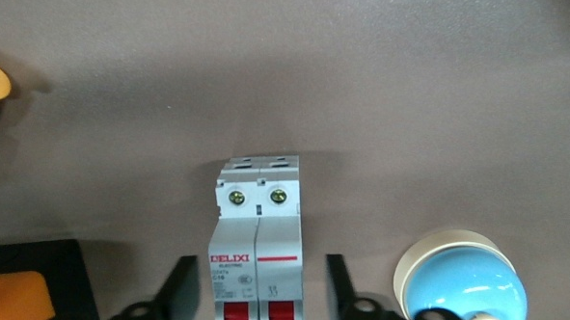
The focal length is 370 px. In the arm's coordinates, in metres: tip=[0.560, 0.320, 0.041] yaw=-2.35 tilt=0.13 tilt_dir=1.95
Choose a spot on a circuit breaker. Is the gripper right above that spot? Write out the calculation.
Circuit breaker: at (258, 251)
Where the gripper would land: (261, 272)
Offset right in the picture ≈ 0.002 m
Offset up in the picture ≈ 0.022 m
Picture right, in the arm's axes = (cos(yaw), sin(yaw)) = (cos(-2.35), sin(-2.35)) = (-0.703, -0.711)
Picture up, in the arm's axes = (-sin(yaw), cos(yaw)) = (0.711, -0.703)
Move = offset right * picture right + offset up * picture up = 0.002 * (-0.703, -0.711) + 0.022 * (0.711, -0.703) = (0.014, -0.017) m
Goal = tip + move = (0.560, 0.320) + (0.014, -0.017) = (0.574, 0.303) m
Distance to move = sqrt(0.014^2 + (-0.017)^2) = 0.022 m
Lined up (within 0.02 m)? 0.022 >= 0.02, so no
